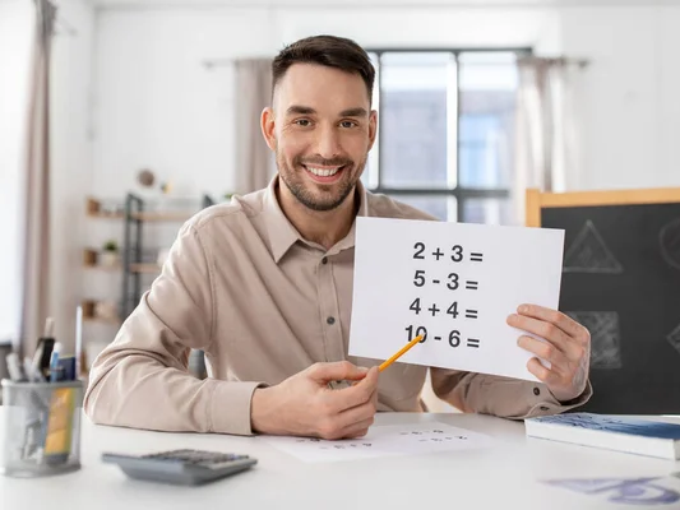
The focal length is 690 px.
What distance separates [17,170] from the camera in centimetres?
438

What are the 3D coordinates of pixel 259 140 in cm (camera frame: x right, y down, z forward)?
(-63, -89, 542)

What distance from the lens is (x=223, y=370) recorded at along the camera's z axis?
143 cm

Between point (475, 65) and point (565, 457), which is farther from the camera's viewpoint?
point (475, 65)

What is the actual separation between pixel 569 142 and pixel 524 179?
17.9 inches

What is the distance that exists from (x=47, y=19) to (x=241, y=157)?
5.39 ft

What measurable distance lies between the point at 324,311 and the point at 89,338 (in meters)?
4.46

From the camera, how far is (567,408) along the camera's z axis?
1199mm

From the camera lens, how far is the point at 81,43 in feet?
17.7

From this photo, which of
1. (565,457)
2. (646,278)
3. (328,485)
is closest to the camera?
(328,485)

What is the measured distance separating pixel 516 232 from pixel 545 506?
0.50 meters

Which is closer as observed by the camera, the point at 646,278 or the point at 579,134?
the point at 646,278

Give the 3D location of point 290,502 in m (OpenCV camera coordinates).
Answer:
(-0.05, 0.24, 0.66)

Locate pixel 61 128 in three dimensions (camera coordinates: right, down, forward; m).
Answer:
(-2.05, -0.94, 5.10)

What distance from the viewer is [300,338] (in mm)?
1409

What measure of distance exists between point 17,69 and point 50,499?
4492mm

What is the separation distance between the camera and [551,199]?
2.06 metres

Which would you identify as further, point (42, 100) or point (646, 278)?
point (42, 100)

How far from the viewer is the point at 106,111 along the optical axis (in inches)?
221

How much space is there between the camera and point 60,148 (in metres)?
5.10

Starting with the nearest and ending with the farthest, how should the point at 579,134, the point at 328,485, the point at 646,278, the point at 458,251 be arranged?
1. the point at 328,485
2. the point at 458,251
3. the point at 646,278
4. the point at 579,134

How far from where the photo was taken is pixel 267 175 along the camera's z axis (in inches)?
213

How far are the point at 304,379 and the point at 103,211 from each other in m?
4.79
